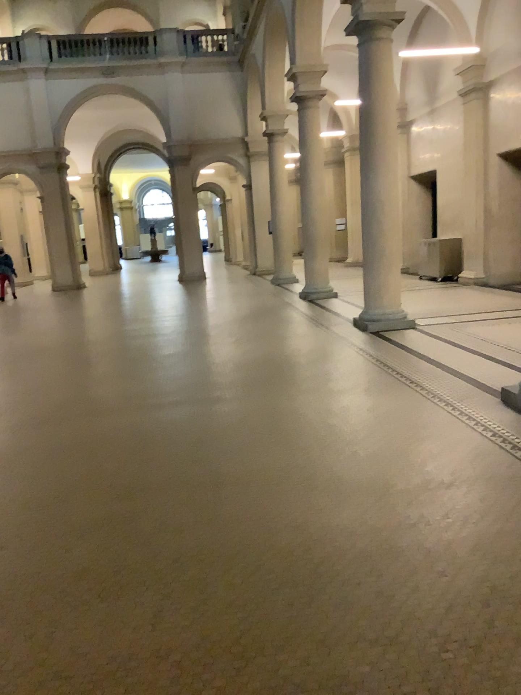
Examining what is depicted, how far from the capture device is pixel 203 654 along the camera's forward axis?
218 centimetres

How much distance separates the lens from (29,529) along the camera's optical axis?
321cm

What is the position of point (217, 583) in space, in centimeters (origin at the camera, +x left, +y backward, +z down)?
(19, -260, 110)

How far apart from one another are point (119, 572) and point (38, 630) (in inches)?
17.9

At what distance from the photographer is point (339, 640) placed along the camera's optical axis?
2199 millimetres

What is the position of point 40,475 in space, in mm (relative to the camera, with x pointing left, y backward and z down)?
(1493, -3947, 923)

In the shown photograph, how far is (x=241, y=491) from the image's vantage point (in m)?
3.51

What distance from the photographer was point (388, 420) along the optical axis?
4.52 m

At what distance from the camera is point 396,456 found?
152 inches

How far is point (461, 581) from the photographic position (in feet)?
8.24

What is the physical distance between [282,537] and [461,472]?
4.19 feet

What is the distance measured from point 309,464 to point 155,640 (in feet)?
5.82

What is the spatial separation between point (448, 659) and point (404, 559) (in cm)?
64

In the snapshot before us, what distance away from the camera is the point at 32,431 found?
190 inches

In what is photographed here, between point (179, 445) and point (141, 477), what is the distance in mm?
575

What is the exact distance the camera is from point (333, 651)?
2.14 m

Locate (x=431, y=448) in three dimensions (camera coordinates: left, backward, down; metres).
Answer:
(-1.17, -3.94, 0.74)
